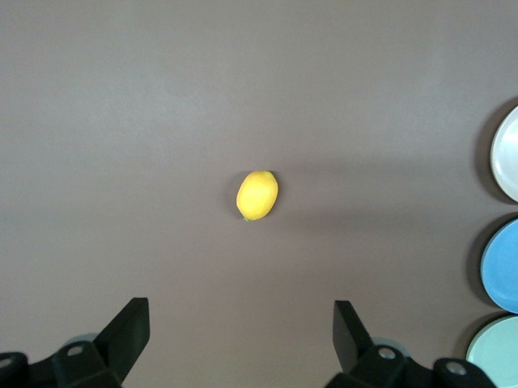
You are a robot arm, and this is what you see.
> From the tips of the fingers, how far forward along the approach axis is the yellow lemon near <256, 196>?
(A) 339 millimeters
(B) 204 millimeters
(A)
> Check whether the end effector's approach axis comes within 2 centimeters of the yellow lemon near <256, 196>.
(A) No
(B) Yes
(A)
